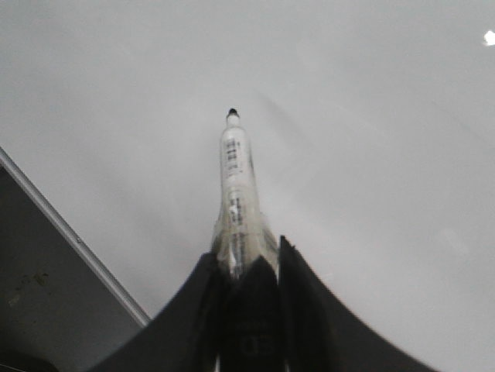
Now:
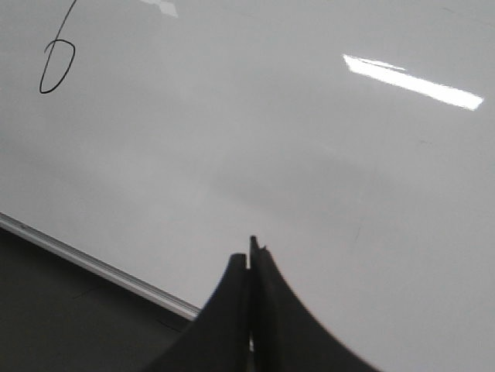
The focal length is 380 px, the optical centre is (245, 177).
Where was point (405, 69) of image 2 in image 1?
out of view
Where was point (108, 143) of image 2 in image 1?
[195, 207]
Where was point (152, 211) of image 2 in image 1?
hidden
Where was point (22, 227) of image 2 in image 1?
[78, 241]
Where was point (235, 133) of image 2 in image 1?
[375, 283]
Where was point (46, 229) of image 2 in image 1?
[101, 257]
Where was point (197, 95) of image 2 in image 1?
[336, 208]
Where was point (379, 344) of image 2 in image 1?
out of view
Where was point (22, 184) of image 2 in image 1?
[87, 199]
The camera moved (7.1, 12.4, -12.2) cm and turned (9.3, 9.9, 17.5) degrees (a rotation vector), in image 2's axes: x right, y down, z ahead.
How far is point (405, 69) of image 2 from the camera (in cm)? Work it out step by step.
In image 1: out of view, so can't triangulate
Depth ≈ 30.7 cm
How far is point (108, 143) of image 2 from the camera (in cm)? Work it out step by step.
In image 1: (195, 207)
Lens distortion: small
Without the rotation = (195, 207) rotated by (-9.3, -9.9, -17.5) degrees = (146, 297)
Shift in y = 297 − 143 = 154 px
Pixels from centre = 297 − 177 = 120 px
Depth = (focal length × move down − pixels from centre × move ahead) / shift = (380 × 12.4 − 120 × (-12.2)) / 154 = (4712 − (-1464)) / 154 = 6176 / 154 = 40.1 cm
